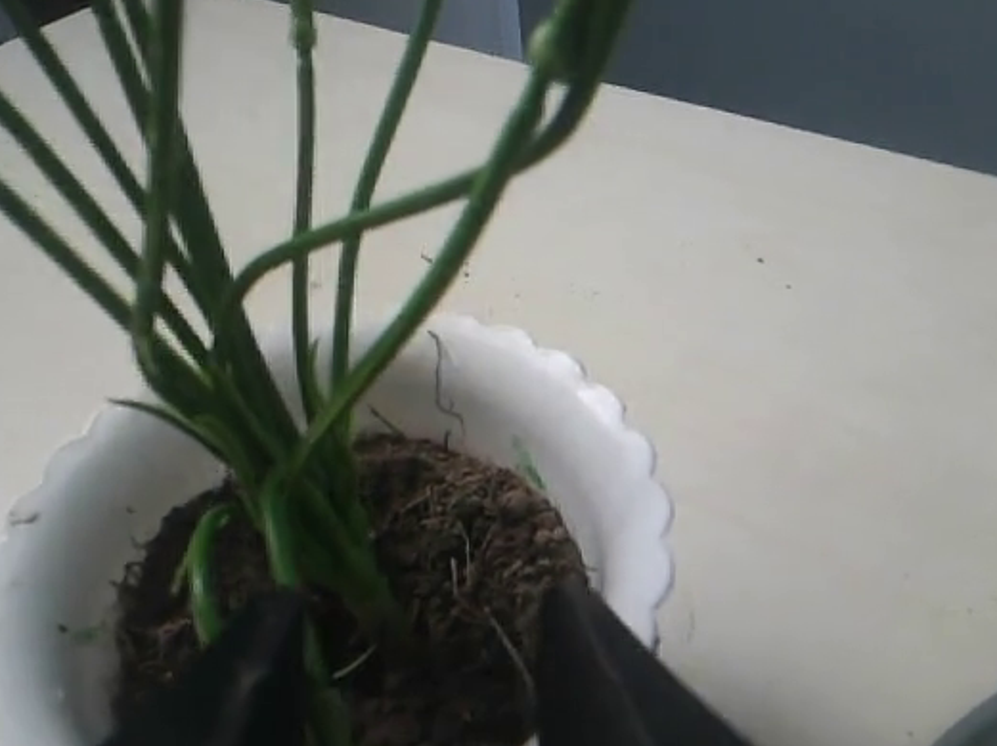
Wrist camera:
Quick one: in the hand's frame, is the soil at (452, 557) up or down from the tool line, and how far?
down 2.8 centimetres

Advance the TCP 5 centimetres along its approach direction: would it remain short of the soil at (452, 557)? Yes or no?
yes

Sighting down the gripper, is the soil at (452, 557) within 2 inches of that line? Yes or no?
yes

